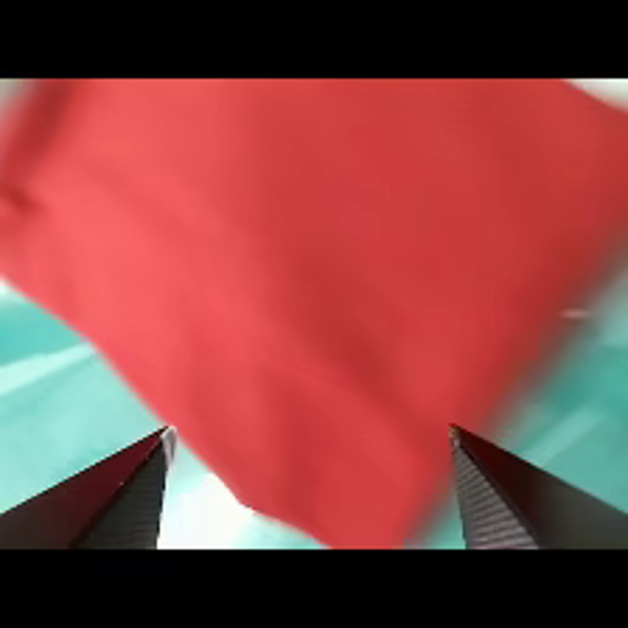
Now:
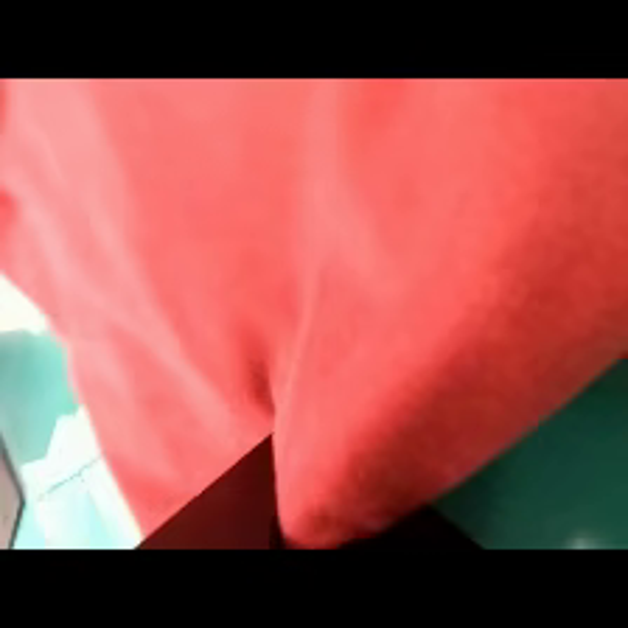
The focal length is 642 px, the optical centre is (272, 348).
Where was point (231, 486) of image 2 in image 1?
on the gripper
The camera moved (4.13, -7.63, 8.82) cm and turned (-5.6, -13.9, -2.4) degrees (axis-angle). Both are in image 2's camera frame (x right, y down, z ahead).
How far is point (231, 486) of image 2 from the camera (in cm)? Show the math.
In image 1: it moves with the camera, so can't triangulate
Estimated depth ≈ 12.7 cm
